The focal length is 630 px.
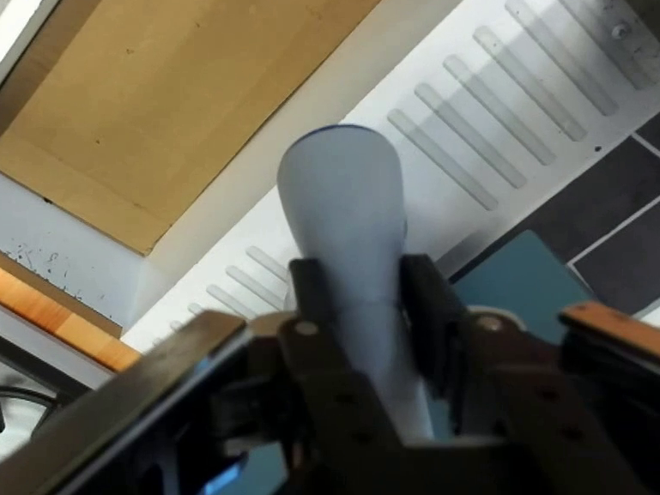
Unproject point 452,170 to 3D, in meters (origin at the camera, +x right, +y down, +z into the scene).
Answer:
(0.065, -0.042, 0.347)

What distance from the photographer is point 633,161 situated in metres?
0.33

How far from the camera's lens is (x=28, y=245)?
15.09 inches

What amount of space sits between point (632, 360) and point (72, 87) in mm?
363

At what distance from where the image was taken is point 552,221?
0.35 meters

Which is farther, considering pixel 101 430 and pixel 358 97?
pixel 358 97

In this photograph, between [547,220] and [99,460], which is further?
[547,220]

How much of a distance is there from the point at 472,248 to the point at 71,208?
0.903ft

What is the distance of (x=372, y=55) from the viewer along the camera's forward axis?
35.0 centimetres

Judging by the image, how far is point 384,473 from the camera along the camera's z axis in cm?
8.0

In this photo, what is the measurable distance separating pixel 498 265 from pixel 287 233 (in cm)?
11.7

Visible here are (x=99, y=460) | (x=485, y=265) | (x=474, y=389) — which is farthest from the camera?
(x=485, y=265)

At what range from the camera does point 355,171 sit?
180 millimetres

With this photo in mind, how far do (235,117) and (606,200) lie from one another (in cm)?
23.0

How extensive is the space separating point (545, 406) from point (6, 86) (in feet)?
1.26

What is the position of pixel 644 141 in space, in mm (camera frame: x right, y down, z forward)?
(156, -54, 333)

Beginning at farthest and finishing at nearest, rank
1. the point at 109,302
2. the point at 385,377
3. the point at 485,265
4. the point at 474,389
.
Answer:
the point at 109,302
the point at 485,265
the point at 385,377
the point at 474,389

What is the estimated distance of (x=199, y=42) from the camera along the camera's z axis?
386 mm

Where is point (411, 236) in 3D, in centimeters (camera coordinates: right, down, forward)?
(4.6, -0.7, 36.7)

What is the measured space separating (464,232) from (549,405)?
274mm

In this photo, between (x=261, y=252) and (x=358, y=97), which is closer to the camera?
(x=358, y=97)

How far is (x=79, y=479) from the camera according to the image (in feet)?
0.27

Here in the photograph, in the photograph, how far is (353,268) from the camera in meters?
0.17
